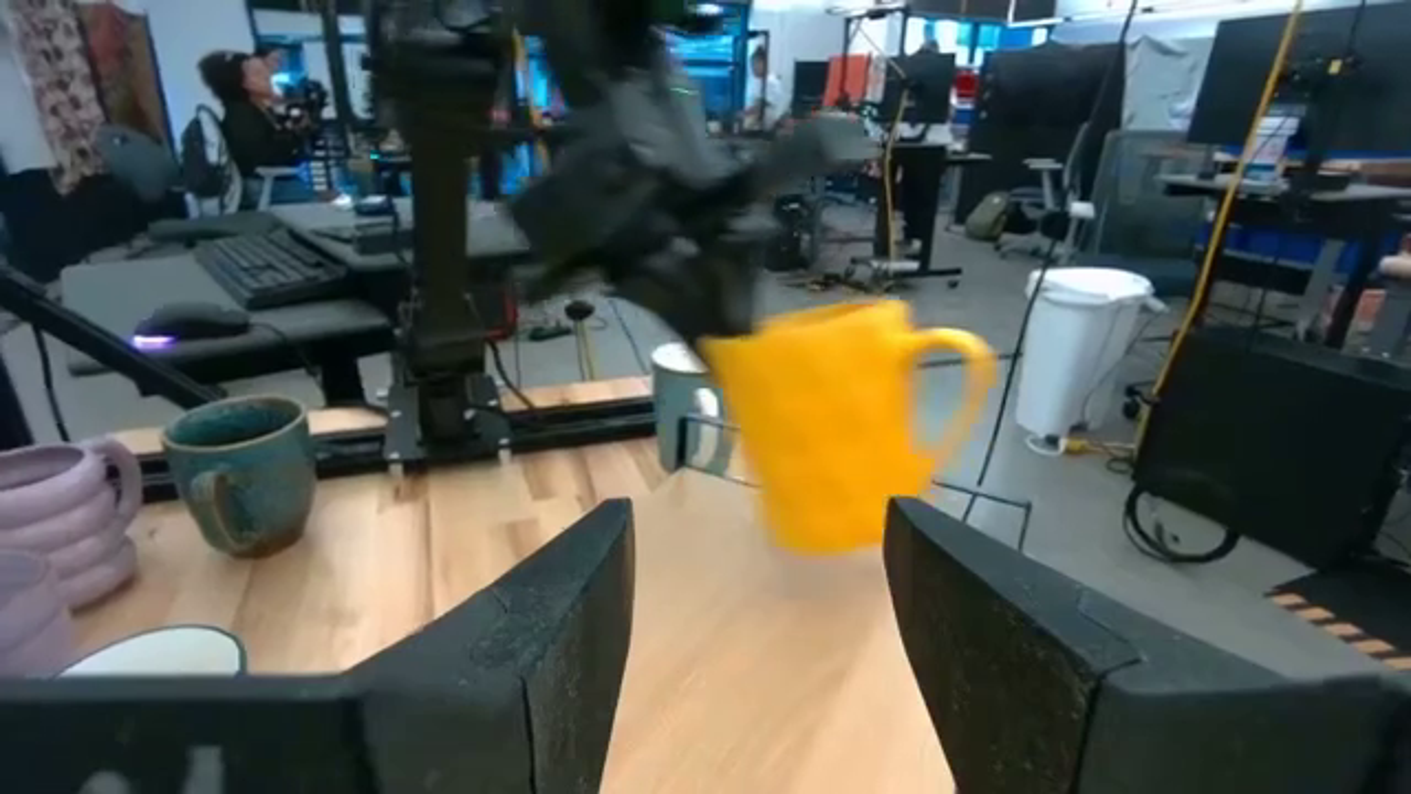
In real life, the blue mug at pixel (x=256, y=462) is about 13.1 cm long.
